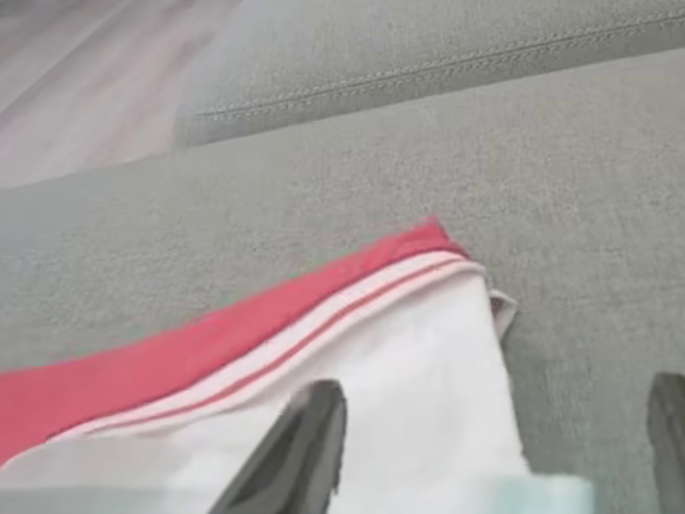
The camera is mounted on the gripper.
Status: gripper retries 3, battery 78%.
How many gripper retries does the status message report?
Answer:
3 retries
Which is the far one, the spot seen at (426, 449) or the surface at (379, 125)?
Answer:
surface at (379, 125)
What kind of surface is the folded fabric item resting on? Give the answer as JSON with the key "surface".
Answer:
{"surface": "grey upholstered fabric, like a sofa seat"}
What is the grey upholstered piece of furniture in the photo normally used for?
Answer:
It is normally used for sitting or lounging on.
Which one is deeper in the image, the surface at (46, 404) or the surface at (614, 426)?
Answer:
surface at (46, 404)
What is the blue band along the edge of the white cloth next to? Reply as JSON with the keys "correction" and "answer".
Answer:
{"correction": "The band is red, not blue", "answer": "It is next to a thin red stripe on the white cloth"}
